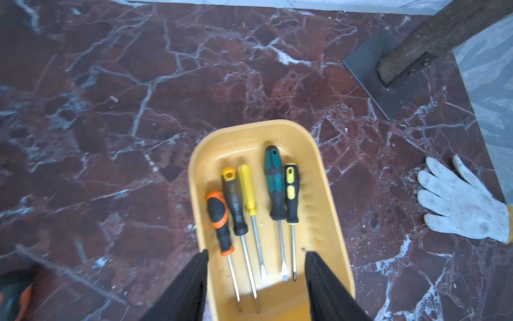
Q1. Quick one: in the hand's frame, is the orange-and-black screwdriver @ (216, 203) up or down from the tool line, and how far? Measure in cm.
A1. For the arm to point straight at the orange-and-black screwdriver @ (216, 203), its up/down shift in the gripper frame is 6.8 cm down.

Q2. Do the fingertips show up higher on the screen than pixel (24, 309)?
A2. Yes.

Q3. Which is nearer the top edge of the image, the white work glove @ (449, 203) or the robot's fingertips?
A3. The white work glove @ (449, 203) is closer to the top edge than the robot's fingertips.

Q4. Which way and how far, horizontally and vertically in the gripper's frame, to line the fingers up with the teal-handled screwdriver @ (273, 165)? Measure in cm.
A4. To center the teal-handled screwdriver @ (273, 165) on the tool axis, the gripper moves 2.6 cm right and 3.5 cm down.

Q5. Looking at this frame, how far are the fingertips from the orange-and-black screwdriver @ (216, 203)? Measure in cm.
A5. The orange-and-black screwdriver @ (216, 203) lies roughly 15.2 cm from the fingertips.

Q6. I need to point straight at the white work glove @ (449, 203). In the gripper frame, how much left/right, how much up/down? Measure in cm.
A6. To center the white work glove @ (449, 203) on the tool axis, the gripper moves 36.8 cm right and 13.4 cm down.

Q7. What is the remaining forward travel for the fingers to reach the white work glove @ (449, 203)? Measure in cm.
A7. Only counting the approach direction, the white work glove @ (449, 203) is forward of the fingertip plane by 20.5 cm.

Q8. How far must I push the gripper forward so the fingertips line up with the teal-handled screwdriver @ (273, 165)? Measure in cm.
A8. The teal-handled screwdriver @ (273, 165) lies ahead of the gripper tips, along the gripper axis, by 16.4 cm.

